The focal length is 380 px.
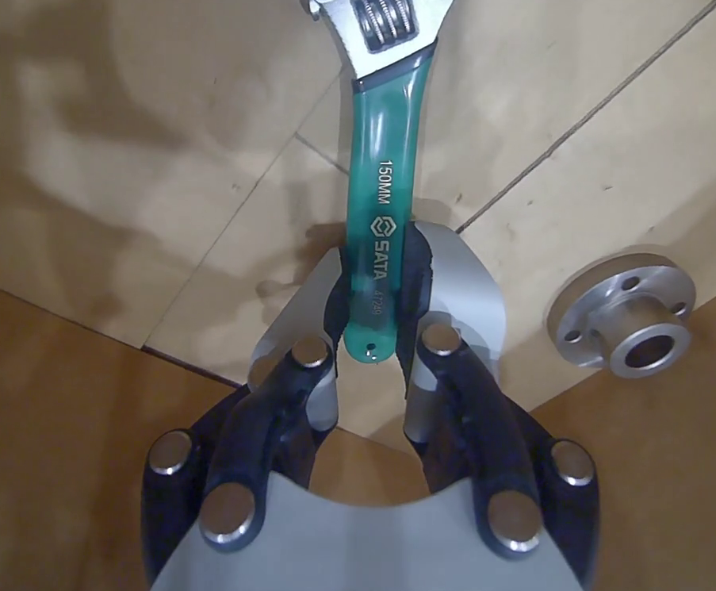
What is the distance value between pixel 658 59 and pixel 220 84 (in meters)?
0.12

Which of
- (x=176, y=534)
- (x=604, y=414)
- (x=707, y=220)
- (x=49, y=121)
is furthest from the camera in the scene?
(x=604, y=414)

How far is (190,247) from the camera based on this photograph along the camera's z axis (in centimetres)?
12.8

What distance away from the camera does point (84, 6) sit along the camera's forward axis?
81mm

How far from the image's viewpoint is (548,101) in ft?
0.32

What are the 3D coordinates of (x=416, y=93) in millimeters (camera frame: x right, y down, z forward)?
(14, -51, 91)

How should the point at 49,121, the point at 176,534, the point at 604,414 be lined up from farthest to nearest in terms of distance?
1. the point at 604,414
2. the point at 49,121
3. the point at 176,534

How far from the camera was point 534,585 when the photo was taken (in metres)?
0.06

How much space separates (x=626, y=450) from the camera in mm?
157

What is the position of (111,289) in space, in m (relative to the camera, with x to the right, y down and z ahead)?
(-0.088, -0.002, 0.137)

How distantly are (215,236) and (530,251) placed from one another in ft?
0.35

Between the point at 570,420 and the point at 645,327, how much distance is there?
0.07 metres

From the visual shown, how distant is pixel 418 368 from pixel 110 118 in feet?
0.34

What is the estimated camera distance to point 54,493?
11.7 cm

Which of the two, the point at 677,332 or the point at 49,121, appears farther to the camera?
the point at 677,332

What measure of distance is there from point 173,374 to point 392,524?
129 mm

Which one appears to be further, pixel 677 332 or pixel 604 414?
pixel 604 414

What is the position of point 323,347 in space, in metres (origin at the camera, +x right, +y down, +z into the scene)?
(-0.009, 0.012, 0.087)

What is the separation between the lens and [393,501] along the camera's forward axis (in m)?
0.20

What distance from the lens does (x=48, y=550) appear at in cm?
10.9

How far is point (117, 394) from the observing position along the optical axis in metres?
0.14

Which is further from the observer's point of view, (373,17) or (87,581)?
(87,581)

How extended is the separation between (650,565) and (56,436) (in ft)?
0.70
